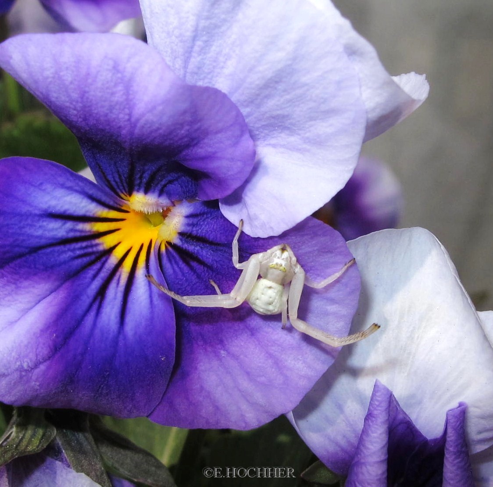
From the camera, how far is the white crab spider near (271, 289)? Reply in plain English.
The distance between the lens and the white crab spider near (271, 289) is 4.2 inches.

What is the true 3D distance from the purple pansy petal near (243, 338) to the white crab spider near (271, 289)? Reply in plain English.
The actual distance between the purple pansy petal near (243, 338) and the white crab spider near (271, 289) is close to 0.3 inches.

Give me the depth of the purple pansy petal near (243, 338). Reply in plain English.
Measured from the camera, the purple pansy petal near (243, 338) is 4.3 inches away.

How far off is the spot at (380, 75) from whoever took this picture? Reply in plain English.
Relative to the camera, the spot at (380, 75) sits at a depth of 3.7 inches.

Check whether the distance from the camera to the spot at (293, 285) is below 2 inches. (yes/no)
no

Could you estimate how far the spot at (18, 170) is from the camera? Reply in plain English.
The spot at (18, 170) has a depth from the camera of 4.1 inches.

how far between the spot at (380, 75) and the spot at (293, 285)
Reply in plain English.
The straight-line distance between the spot at (380, 75) and the spot at (293, 285) is 1.0 inches.

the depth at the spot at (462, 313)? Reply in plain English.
The spot at (462, 313) appears at a camera distance of 4.4 inches.

